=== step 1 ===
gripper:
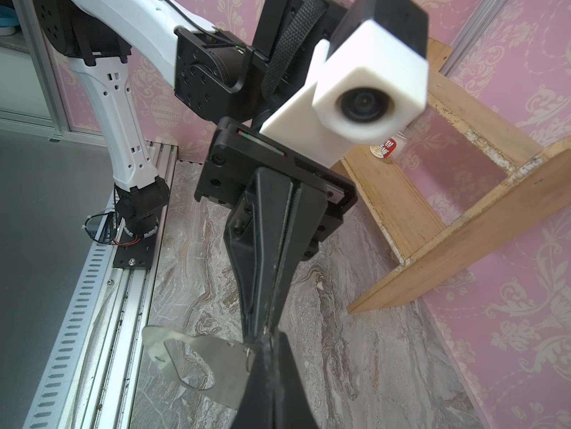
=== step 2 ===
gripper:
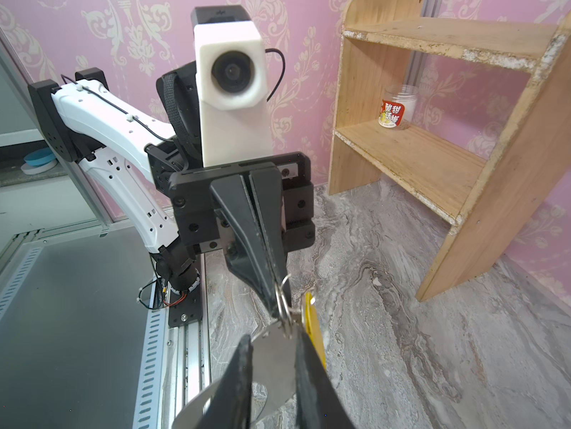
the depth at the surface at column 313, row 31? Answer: 62.9cm
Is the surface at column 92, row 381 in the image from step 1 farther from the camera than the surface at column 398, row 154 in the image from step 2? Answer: no
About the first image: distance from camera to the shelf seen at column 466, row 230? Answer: 39.2cm
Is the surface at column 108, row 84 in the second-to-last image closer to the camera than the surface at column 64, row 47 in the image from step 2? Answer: yes
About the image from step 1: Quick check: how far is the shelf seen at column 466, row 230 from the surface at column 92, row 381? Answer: 62.3cm
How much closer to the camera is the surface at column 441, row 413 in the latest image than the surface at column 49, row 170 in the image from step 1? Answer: 14.4cm
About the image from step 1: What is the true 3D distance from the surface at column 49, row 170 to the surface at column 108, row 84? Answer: 39.3cm
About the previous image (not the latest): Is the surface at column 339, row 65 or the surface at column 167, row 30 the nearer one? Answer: the surface at column 339, row 65
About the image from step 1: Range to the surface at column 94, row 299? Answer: 42.8cm
